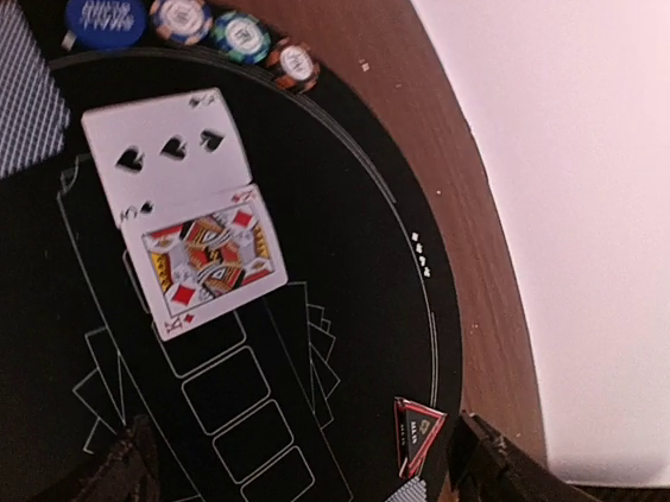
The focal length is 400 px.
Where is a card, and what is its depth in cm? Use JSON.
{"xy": [206, 256], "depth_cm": 20.6}
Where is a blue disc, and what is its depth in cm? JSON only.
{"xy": [106, 18], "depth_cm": 18.7}
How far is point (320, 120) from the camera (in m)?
0.28
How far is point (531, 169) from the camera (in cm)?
44.2
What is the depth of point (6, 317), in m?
0.14
